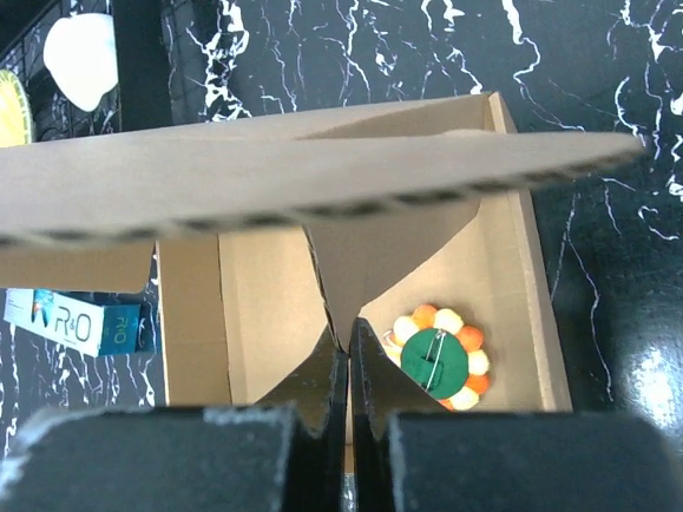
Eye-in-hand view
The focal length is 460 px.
Input: Which is the far one, pixel <133, 115> or pixel <5, 291>?
[a] pixel <133, 115>
[b] pixel <5, 291>
Output: [b]
Input: For the log: distance between pixel <5, 291> and pixel <468, 19>?
[a] 4 inches
[b] 14 inches
[c] 7 inches
[d] 25 inches
Output: [d]
Input: What's the 3D distance pixel <303, 0> to pixel <500, 255>?
[a] 11 inches
[b] 51 inches
[c] 23 inches
[d] 5 inches
Output: [a]
Input: Which is the more faraway one, pixel <125, 63> or pixel <500, 255>?
[a] pixel <500, 255>
[b] pixel <125, 63>
Output: [b]
